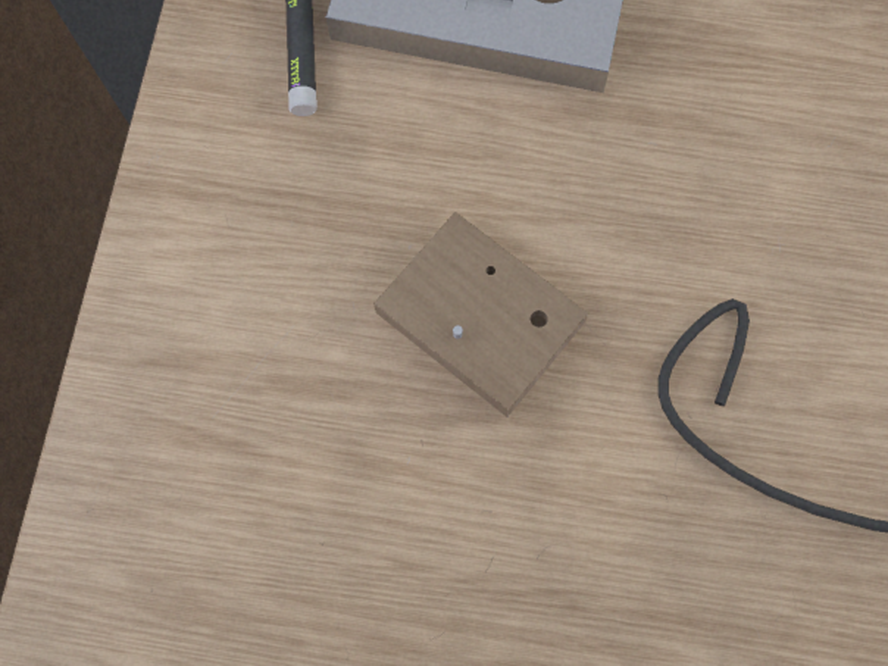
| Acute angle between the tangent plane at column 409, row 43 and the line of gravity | 0 deg |
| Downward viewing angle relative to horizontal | 74 deg |
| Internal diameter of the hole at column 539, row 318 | 1.0 centimetres |
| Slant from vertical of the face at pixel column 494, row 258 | 89 deg |
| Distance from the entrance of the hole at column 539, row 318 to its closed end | 1.0 centimetres |
